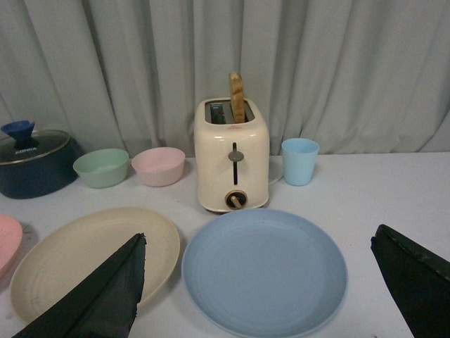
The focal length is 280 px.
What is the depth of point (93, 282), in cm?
7.4
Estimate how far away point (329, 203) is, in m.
0.551
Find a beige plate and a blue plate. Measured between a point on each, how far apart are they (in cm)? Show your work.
Beige plate: at (84, 257), depth: about 43.4 cm
Blue plate: at (264, 270), depth: about 40.6 cm
Difference across the image: about 27.6 cm
Depth difference = 43.4 - 40.6 = 2.8 cm
Straight-line distance = sqrt(difference across the image^2 + depth difference^2) = sqrt(27.6^2 + 2.8^2) = 27.7 cm
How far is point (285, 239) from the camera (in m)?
0.454
